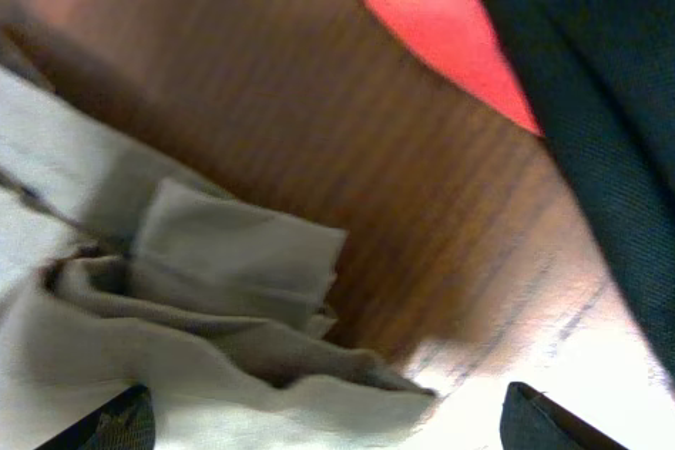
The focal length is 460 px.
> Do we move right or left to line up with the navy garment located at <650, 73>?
From what I can see, right.
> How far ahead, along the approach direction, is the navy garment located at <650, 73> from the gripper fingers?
Approximately 0.022 m.
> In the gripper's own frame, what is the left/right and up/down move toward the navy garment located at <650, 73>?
It's 0.062 m right and 0.066 m up in the gripper's frame.
